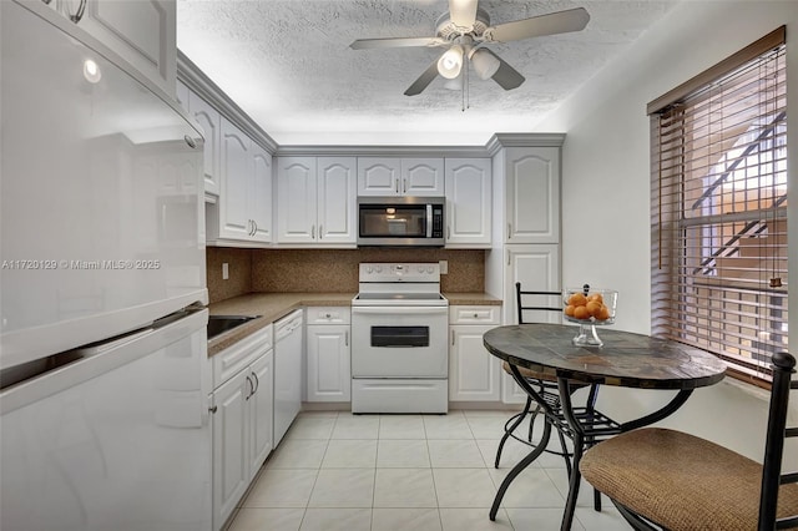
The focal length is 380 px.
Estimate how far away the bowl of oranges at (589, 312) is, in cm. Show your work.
Endpoints: (588, 284), (588, 347)
Physical span ≈ 27.8 cm
Span in the image = 347 - 284 = 63 px
Distance = focal length * physical span / span in the image = 380 * 27.8 / 63 = 167.7 cm
